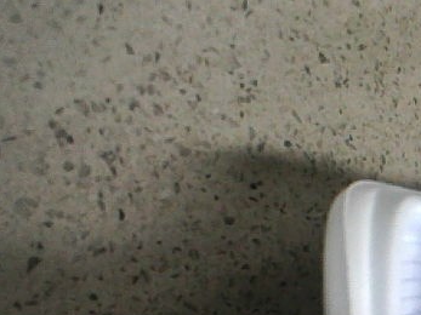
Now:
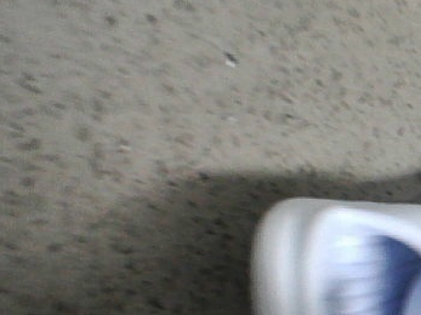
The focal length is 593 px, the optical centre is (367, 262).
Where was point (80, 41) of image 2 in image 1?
[378, 115]
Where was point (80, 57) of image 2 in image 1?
[377, 126]
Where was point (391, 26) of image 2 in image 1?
out of view
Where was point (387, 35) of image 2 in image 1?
out of view
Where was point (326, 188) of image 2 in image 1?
out of view
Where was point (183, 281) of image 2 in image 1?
out of view
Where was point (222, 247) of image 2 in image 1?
out of view
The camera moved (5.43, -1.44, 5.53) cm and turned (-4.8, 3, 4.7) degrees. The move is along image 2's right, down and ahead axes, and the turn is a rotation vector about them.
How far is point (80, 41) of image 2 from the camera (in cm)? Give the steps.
In image 1: (378, 115)
Lens distortion: small
Without the rotation = (378, 115) rotated by (4.8, -3, -4.7) degrees = (332, 62)
Parallax in x = 332 - 80 = 252 px
Pixels from centre = 332 - 367 = -35 px
Depth = (focal length * move right - pixels from centre * move ahead) / parallax = (593 * 5.43 - (-35) * 5.53) / 252 = (3219.99 - (-193.55)) / 252 = 3413.54 / 252 = 13.5 cm
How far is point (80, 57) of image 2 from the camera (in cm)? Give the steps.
In image 1: (377, 126)
Lens distortion: small
Without the rotation = (377, 126) rotated by (4.8, -3, -4.7) degrees = (332, 73)
Parallax in x = 332 - 80 = 252 px
Pixels from centre = 332 - 367 = -35 px
Depth = (focal length * move right - pixels from centre * move ahead) / parallax = (593 * 5.43 - (-35) * 5.53) / 252 = (3219.99 - (-193.55)) / 252 = 3413.54 / 252 = 13.5 cm
